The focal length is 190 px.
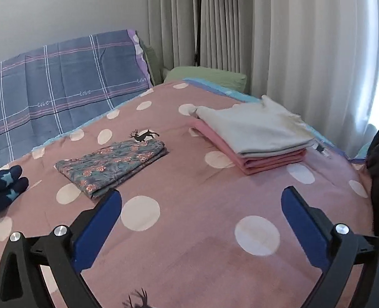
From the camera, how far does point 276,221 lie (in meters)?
0.27

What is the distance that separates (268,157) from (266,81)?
773mm

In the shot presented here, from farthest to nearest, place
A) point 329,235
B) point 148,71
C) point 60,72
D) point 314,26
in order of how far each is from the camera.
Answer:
1. point 148,71
2. point 60,72
3. point 314,26
4. point 329,235

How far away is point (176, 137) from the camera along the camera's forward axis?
0.54 m

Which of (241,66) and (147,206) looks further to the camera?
(241,66)

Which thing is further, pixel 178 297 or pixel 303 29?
pixel 303 29

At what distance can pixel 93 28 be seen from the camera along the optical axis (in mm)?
984

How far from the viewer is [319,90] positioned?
2.567ft

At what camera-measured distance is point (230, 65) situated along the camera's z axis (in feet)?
3.26

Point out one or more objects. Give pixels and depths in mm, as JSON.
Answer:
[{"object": "blue plaid pillow", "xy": [48, 93], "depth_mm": 771}, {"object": "green pillow", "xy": [205, 77], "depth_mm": 920}, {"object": "folded floral cloth", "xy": [114, 162], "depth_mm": 402}, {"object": "pink dotted bed cover", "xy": [193, 247], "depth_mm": 249}]

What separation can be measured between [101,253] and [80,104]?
86.6 cm

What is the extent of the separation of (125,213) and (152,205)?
4.7 centimetres

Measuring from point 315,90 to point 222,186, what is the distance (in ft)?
2.72

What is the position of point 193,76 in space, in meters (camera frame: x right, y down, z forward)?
(0.019, -0.409, 0.975)

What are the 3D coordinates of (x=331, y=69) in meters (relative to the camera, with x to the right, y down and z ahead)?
(0.688, -0.396, 0.683)

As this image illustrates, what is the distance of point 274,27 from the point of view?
29.72 inches

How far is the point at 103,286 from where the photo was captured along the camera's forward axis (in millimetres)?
201

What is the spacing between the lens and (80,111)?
2.850 ft
